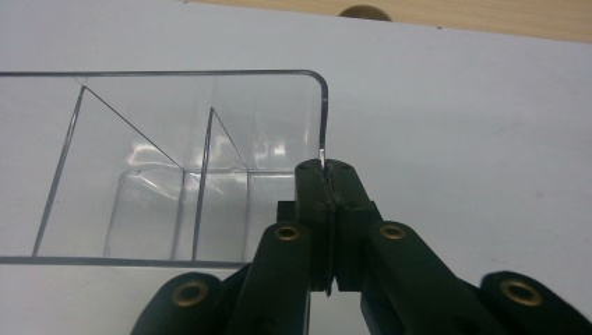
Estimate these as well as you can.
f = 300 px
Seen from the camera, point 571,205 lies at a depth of 18.0 centimetres.
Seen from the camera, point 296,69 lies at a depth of 21.9 centimetres.
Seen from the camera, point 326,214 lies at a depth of 7.8 centimetres.
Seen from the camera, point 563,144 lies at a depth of 19.3 centimetres.
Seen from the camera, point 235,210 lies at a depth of 18.4 centimetres.
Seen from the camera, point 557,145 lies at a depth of 19.3 centimetres.
